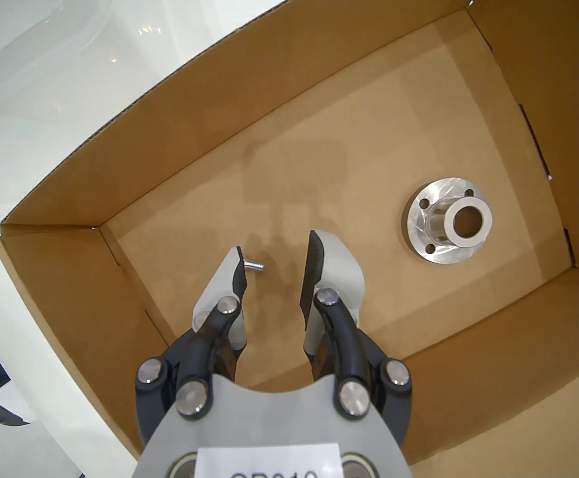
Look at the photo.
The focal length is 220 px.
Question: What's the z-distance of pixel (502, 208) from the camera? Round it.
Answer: 13cm

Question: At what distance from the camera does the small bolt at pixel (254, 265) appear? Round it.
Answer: 15cm

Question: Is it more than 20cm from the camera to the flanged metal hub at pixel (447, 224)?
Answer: No

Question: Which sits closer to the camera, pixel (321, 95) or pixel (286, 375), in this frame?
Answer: Pixel (321, 95)

